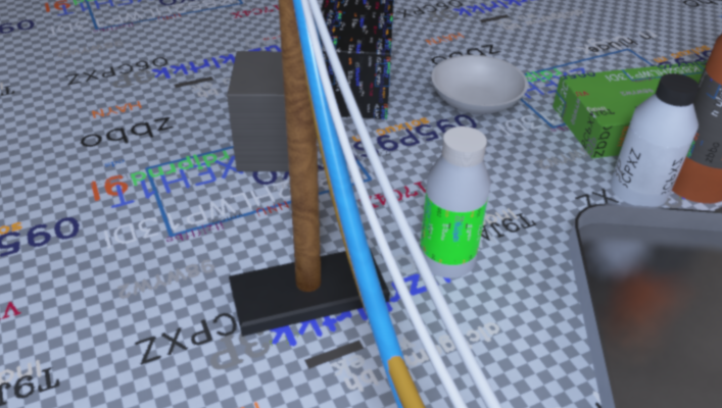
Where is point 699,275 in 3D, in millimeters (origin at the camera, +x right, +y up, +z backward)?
(268, -57, -541)

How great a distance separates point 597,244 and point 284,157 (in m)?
0.282

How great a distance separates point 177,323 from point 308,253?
113mm

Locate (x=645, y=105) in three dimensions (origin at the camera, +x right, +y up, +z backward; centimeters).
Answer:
(23.7, 8.2, -56.6)

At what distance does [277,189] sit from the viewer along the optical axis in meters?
0.613

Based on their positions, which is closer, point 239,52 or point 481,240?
point 481,240

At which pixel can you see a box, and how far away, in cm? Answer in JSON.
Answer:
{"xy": [257, 111], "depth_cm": 58.5}

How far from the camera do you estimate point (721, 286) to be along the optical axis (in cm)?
53.4

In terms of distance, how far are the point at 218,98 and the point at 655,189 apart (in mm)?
437

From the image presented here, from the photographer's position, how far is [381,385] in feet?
1.525

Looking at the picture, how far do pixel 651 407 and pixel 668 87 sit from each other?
251 mm

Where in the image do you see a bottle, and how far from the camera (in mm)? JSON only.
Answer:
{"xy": [657, 143], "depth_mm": 561}

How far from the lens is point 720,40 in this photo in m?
0.541

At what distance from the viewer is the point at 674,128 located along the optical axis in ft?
1.808

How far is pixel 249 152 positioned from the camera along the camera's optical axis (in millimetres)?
615

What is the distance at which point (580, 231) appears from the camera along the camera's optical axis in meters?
0.577

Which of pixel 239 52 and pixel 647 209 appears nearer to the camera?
pixel 647 209

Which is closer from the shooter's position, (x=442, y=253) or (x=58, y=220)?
(x=442, y=253)

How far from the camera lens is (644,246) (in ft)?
1.852
